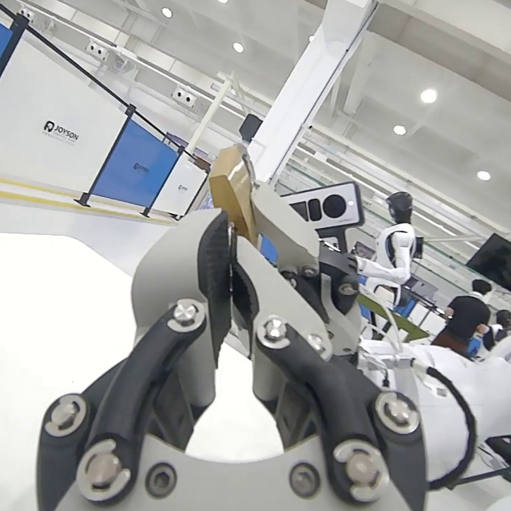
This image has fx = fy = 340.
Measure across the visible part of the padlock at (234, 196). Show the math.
Real size ≈ 1.8 cm
Edges: (211, 199), (251, 195)
Size in pixels = √((251 − 211)² + (199 − 195)²) = 40 px
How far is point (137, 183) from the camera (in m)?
4.203
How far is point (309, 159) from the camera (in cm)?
573.4
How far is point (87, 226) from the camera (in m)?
2.922
